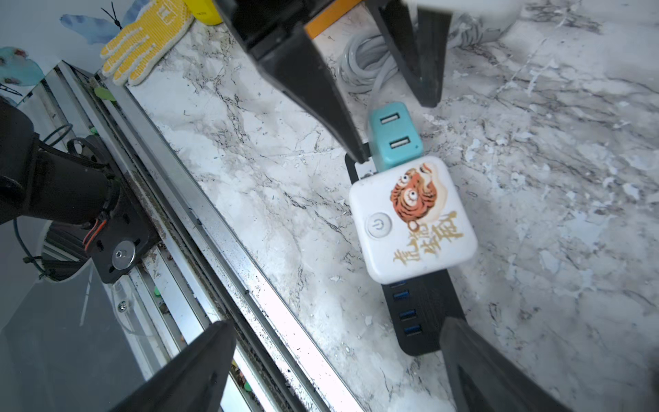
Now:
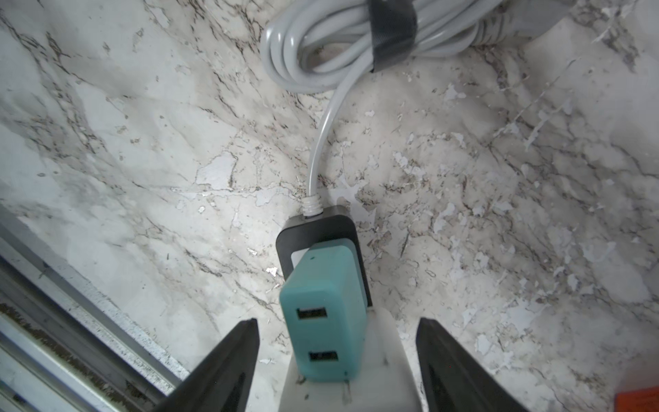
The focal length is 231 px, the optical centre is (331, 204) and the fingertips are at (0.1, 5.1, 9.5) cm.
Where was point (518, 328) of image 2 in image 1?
[585, 242]
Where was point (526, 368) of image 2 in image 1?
[618, 290]
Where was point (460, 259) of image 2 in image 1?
[497, 179]
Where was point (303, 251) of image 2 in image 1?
[362, 161]
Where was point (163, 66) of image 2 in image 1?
[284, 96]
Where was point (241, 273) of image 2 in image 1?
[319, 205]
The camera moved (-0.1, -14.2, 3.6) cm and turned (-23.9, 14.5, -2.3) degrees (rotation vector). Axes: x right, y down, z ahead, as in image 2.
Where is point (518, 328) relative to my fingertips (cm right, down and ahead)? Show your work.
Same point in image 1: (585, 242)
Lens distortion: small
Without the rotation = (585, 242) rotated by (23.9, -14.5, 2.3) degrees = (485, 153)
Parallax in y = 153 - 328 = -175 px
Pixels from centre = 153 - 204 = -51 px
Depth = (focal length × move down - pixels from centre × move ahead) / parallax = (231 × (-14.2) - (-51) × 3.6) / (-175) = (-3280.2 - (-183.6)) / (-175) = -3096.6 / (-175) = 17.7 cm
Right of the camera ≈ 14.4 cm
Down from the camera ≈ 8.9 cm
From the fingertips = (right, down, depth) - fingertips = (14.4, 8.9, 17.7) - (0.1, 5.1, 9.5) = (14.3, 3.8, 8.2) cm
Between the fingers? no
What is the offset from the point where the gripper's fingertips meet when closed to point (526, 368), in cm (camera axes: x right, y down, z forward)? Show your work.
Same point in image 1: (618, 290)
Lens distortion: small
Without the rotation = (618, 290) rotated by (23.9, -14.5, 2.3) degrees = (492, 190)
Parallax in y = 190 - 368 = -178 px
Pixels from centre = 190 - 204 = -14 px
Depth = (focal length × move down - pixels from centre × move ahead) / parallax = (231 × (-14.2) - (-14) × 3.6) / (-178) = (-3280.2 - (-50.4)) / (-178) = -3229.8 / (-178) = 18.1 cm
Right of the camera ≈ 15.3 cm
Down from the camera ≈ 12.0 cm
From the fingertips = (right, down, depth) - fingertips = (15.3, 12.0, 18.1) - (0.1, 5.1, 9.5) = (15.2, 6.9, 8.6) cm
Between the fingers? no
